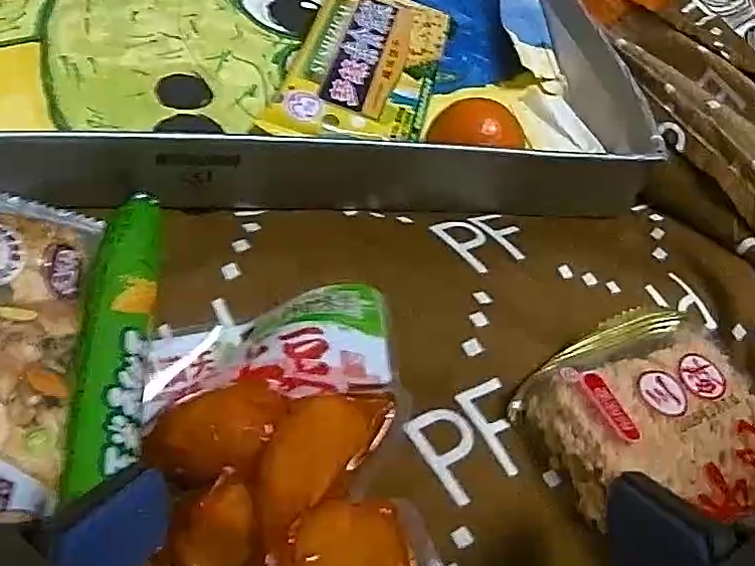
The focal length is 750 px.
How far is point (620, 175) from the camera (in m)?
0.25
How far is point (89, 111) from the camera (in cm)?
22.8
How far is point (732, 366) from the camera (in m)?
0.20
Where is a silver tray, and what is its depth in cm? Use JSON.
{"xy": [142, 176], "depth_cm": 19.6}
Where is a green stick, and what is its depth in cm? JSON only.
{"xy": [117, 347], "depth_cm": 16.2}
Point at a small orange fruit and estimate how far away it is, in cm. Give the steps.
Position in the image: (476, 126)
Edge pixels: (432, 119), (520, 124)
Span in the image = sqrt((520 - 432)^2 + (124 - 119)^2) = 88 px
Real span ≈ 3.0 cm
Depth = focal length * real span / span in the image = 750 * 3.0 / 88 = 25.6 cm
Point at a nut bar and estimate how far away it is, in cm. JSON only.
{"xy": [1, 357], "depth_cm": 13.9}
